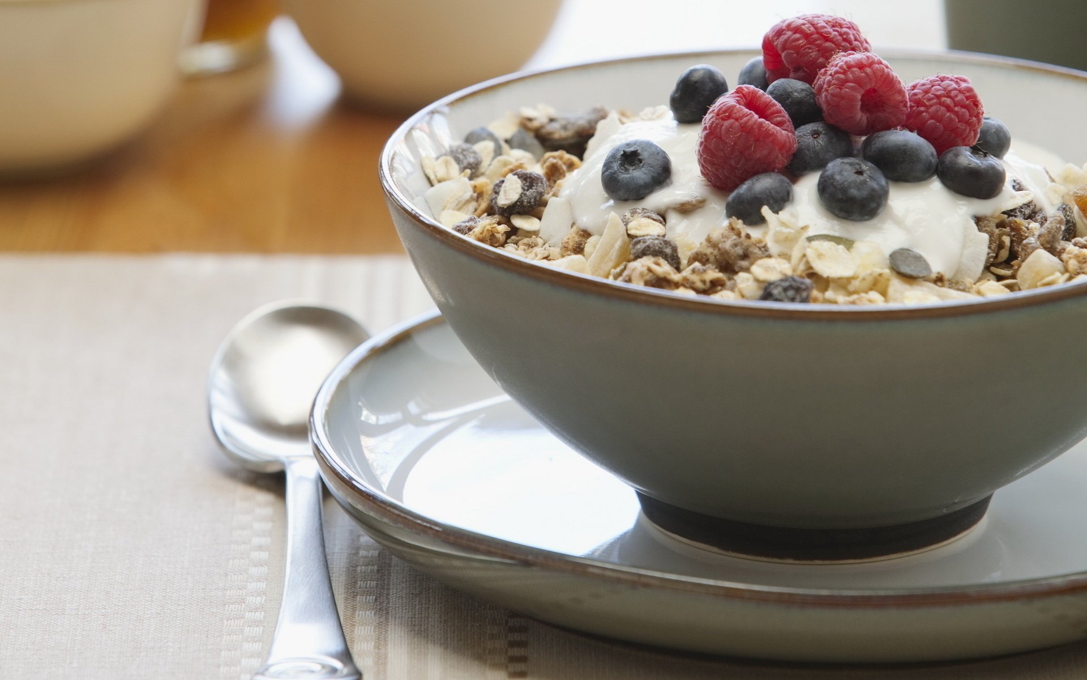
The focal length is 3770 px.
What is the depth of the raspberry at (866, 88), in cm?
79.8
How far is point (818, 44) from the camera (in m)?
0.82
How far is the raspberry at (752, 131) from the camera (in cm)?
79.3
